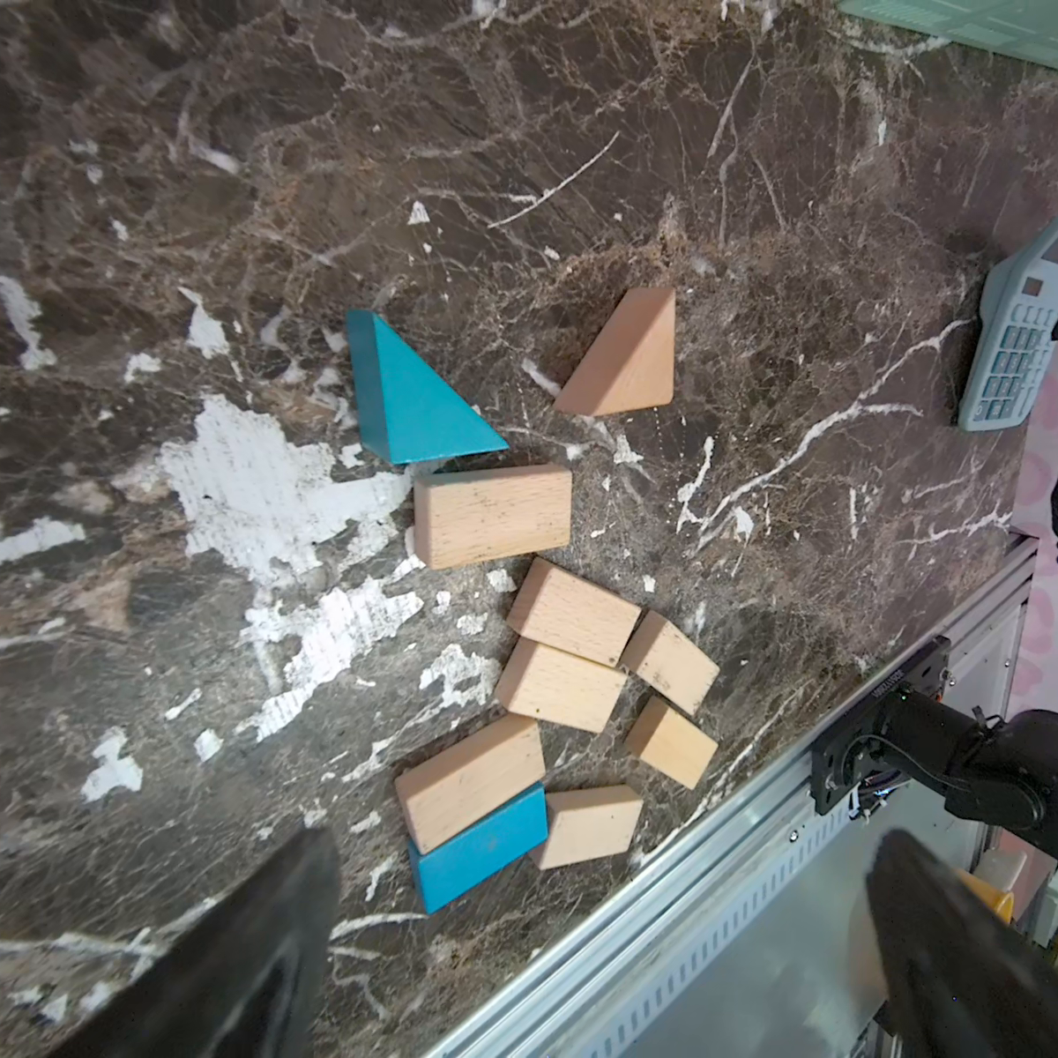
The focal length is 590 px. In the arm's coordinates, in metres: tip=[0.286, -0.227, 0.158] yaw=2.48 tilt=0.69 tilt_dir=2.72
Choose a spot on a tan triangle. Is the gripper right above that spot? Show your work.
Tan triangle: at (624, 376)
Where the gripper would land: (336, 577)
Offset right in the picture: about 0.101 m
Offset up in the picture: about 0.059 m
Picture right, in the arm's axes = (cos(yaw), sin(yaw)) = (cos(2.48), sin(2.48)) = (-0.789, 0.614)
Picture up, in the arm's axes = (-sin(yaw), cos(yaw)) = (-0.614, -0.789)
Move = offset right * picture right + offset up * picture up = 0.101 * (-0.789, 0.614) + 0.059 * (-0.614, -0.789) = (-0.116, 0.015) m
Goal = tip + move = (0.286, -0.227) + (-0.116, 0.015) = (0.170, -0.212) m
Length of the move = sqrt((-0.116)^2 + 0.015^2) = 0.117 m
Lined up (within 0.02 m)? 0.117 >= 0.02, so no
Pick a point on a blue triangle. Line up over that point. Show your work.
Blue triangle: at (419, 424)
Where the gripper would land: (336, 577)
Offset right in the picture: about 0.022 m
Offset up in the picture: about 0.050 m
Picture right, in the arm's axes = (cos(yaw), sin(yaw)) = (cos(2.48), sin(2.48)) = (-0.789, 0.614)
Picture up, in the arm's axes = (-sin(yaw), cos(yaw)) = (-0.614, -0.789)
Move = offset right * picture right + offset up * picture up = 0.022 * (-0.789, 0.614) + 0.050 * (-0.614, -0.789) = (-0.048, -0.026) m
Goal = tip + move = (0.286, -0.227) + (-0.048, -0.026) = (0.238, -0.253) m
Length of the move = sqrt((-0.048)^2 + (-0.026)^2) = 0.055 m
Lined up before the move (within 0.02 m)? 0.055 >= 0.02, so no
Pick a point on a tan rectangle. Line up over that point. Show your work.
Tan rectangle: at (483, 512)
Where the gripper would land: (336, 577)
Offset right in the picture: about 0.048 m
Offset up in the picture: about 0.016 m
Picture right, in the arm's axes = (cos(yaw), sin(yaw)) = (cos(2.48), sin(2.48)) = (-0.789, 0.614)
Picture up, in the arm's axes = (-sin(yaw), cos(yaw)) = (-0.614, -0.789)
Move = offset right * picture right + offset up * picture up = 0.048 * (-0.789, 0.614) + 0.016 * (-0.614, -0.789) = (-0.048, 0.017) m
Goal = tip + move = (0.286, -0.227) + (-0.048, 0.017) = (0.238, -0.210) m
Length of the move = sqrt((-0.048)^2 + 0.017^2) = 0.051 m
Lined up before the move (within 0.02 m)? 0.051 >= 0.02, so no
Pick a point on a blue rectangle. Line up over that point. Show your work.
Blue rectangle: at (507, 835)
Where the gripper would land: (336, 577)
Offset right in the picture: about 0.052 m
Offset up in the picture: about -0.125 m
Picture right, in the arm's axes = (cos(yaw), sin(yaw)) = (cos(2.48), sin(2.48)) = (-0.789, 0.614)
Picture up, in the arm's axes = (-sin(yaw), cos(yaw)) = (-0.614, -0.789)
Move = offset right * picture right + offset up * picture up = 0.052 * (-0.789, 0.614) + (-0.125) * (-0.614, -0.789) = (0.036, 0.131) m
Goal = tip + move = (0.286, -0.227) + (0.036, 0.131) = (0.322, -0.096) m
Length of the move = sqrt(0.036^2 + 0.131^2) = 0.136 m
Lined up before the move (within 0.02 m)? 0.136 >= 0.02, so no
